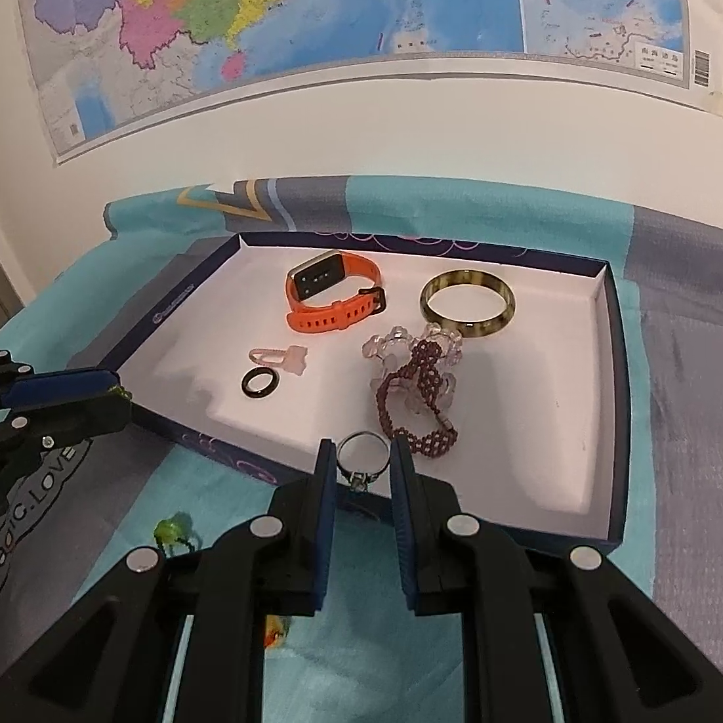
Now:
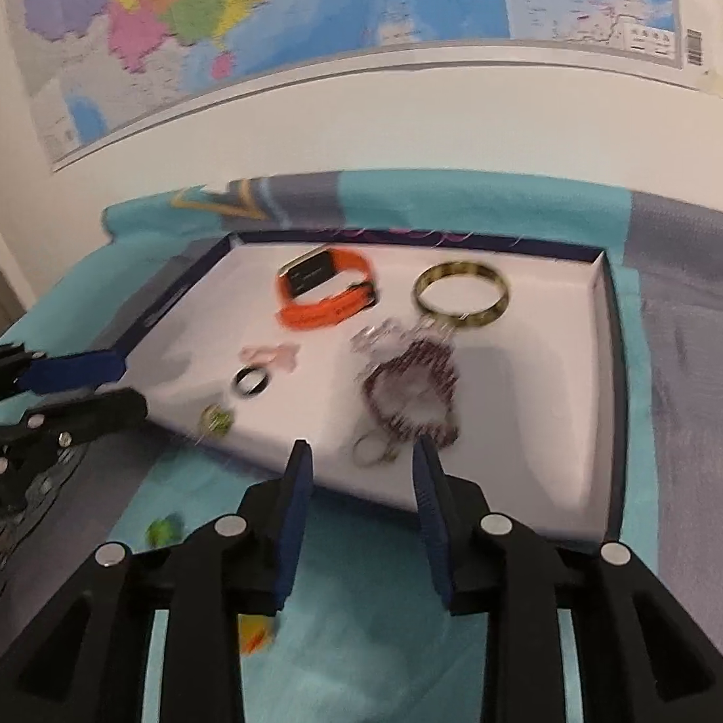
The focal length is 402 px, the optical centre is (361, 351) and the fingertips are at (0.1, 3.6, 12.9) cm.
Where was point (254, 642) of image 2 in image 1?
[269, 640]
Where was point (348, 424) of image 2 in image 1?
[357, 427]
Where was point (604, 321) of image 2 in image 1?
[606, 332]
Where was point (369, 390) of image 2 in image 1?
[382, 396]
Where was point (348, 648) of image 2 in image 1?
[357, 646]
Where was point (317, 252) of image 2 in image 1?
[327, 255]
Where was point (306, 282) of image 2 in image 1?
[314, 285]
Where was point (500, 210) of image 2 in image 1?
[506, 221]
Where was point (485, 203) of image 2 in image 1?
[491, 213]
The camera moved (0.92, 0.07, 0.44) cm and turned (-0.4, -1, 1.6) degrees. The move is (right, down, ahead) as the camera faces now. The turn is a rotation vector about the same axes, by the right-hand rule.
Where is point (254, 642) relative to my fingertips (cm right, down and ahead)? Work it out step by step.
Same point in image 1: (269, 640)
Lens distortion: too large to triangulate
Depth by eye ≈ 11.9 cm
Right of the camera ≈ -4.0 cm
Down from the camera ≈ 11.0 cm
From the fingertips = (right, down, depth) - fingertips = (-4.0, 11.0, 11.9) - (0.1, 3.6, 12.9) = (-4.1, 7.4, -1.0) cm
Is that point where the fingertips would close? no
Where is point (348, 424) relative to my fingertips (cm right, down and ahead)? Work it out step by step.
Same point in image 1: (357, 427)
Lens distortion: small
With the camera's turn undone = (357, 427) rotated by (0.4, 1, -1.6) degrees = (366, 424)
Parallax in x = 366 - 348 = 18 px
Pixels from centre = 366 - 361 = 5 px
Depth = (focal length × move right - pixels from centre × move ahead) / parallax = (402 × 0.92 - 5 × 0.44) / 18 = (369.84 - 2.2) / 18 = 367.64 / 18 = 20.4 cm
Right of the camera = (x - centre x) × depth / focal length = (348 - 361) × 20.4 / 402 = -0.7 cm
Down from the camera = (y - centre y) × depth / focal length = (424 - 351) × 20.4 / 402 = 3.7 cm
From the fingertips = (right, down, depth) - fingertips = (-0.7, 3.7, 20.4) - (0.1, 3.6, 12.9) = (-0.8, 0.1, 7.5) cm
Is that point where the fingertips would close? no
